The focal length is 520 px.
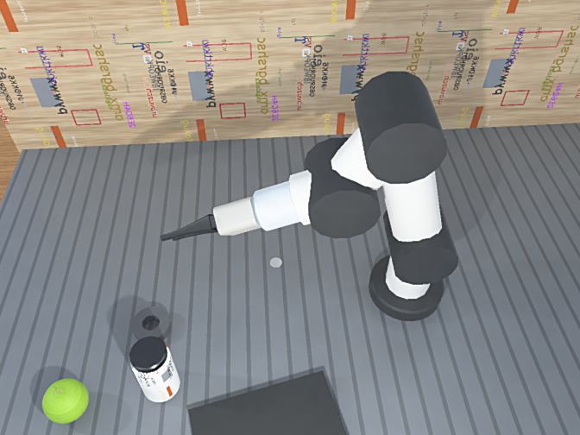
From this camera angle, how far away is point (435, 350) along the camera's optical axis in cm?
94.6

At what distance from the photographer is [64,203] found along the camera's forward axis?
3.914 feet

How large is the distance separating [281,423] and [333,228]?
326mm

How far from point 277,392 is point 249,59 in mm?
719

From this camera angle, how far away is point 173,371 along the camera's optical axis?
85.4 cm

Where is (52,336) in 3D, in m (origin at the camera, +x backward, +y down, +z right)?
(-0.967, 0.220, -0.440)

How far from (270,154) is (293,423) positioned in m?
0.676

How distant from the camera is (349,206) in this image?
760 mm

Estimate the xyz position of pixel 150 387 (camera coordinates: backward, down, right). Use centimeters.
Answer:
(-83.5, 27.3, -22.3)

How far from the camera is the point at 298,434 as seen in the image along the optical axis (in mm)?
825

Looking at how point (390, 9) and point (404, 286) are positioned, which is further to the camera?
point (390, 9)

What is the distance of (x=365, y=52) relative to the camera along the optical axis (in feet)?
3.883

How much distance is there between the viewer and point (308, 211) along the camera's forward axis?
0.775m

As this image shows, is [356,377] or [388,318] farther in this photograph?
[388,318]

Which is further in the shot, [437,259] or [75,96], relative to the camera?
[75,96]

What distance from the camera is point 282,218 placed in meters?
0.809

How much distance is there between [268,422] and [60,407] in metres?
0.328
